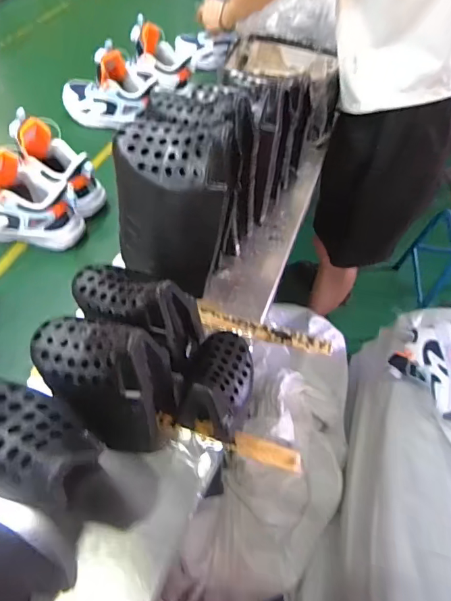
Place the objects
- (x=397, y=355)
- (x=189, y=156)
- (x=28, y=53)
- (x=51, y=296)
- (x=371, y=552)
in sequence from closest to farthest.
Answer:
(x=189, y=156), (x=51, y=296), (x=371, y=552), (x=397, y=355), (x=28, y=53)

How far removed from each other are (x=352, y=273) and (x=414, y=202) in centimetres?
30.4

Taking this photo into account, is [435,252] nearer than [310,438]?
No

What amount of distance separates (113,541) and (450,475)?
623mm

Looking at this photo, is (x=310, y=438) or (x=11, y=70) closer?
(x=310, y=438)

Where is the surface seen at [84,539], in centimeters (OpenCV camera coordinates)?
(-13.7, 23.3, 42.7)

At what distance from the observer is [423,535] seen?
2.388ft

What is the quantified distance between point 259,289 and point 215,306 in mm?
71

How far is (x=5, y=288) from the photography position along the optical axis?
0.648 m

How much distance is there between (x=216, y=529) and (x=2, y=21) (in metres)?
1.434

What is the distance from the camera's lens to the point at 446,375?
81.5cm

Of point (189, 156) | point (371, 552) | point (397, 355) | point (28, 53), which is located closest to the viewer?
point (189, 156)

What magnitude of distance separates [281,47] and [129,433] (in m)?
0.789

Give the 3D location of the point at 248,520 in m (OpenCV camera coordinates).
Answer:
(0.047, 0.461, 0.920)

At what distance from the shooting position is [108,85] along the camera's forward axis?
82.4 centimetres

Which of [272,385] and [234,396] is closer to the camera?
[234,396]

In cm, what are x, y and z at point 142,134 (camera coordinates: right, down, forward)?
(-8.8, -17.7, 46.6)

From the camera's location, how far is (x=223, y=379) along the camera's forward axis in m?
0.463

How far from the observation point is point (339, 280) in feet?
3.789

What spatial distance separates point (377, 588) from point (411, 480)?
0.188 m

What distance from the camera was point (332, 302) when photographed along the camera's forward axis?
123.1 cm

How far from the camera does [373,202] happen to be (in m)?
0.871

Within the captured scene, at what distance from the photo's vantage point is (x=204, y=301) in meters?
0.602
